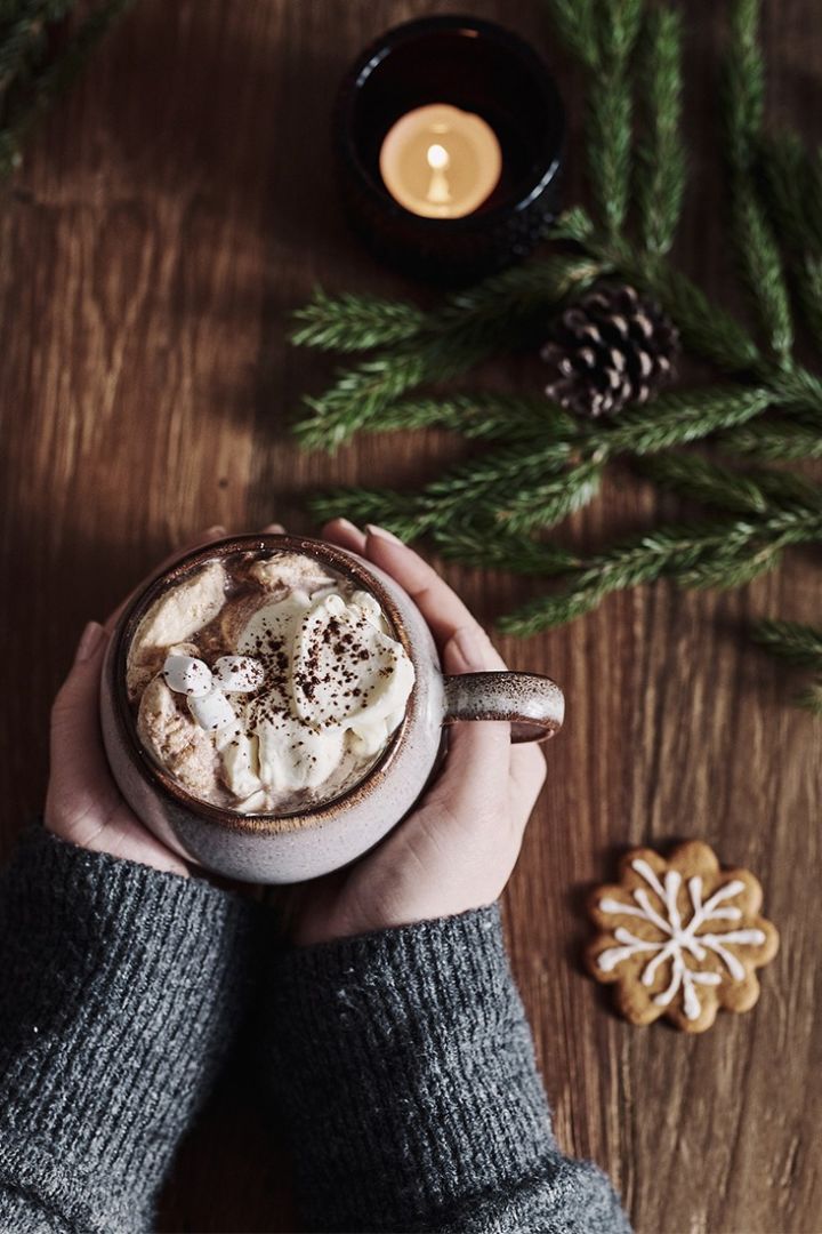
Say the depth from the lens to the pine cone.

Around 63.8 cm.

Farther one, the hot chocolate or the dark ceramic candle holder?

The dark ceramic candle holder.

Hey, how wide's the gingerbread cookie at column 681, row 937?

Around 6.5 cm.

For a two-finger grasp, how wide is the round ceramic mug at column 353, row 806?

Around 10.1 cm.

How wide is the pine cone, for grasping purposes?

Around 5.0 cm.

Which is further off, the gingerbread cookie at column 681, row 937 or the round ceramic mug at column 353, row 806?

The gingerbread cookie.

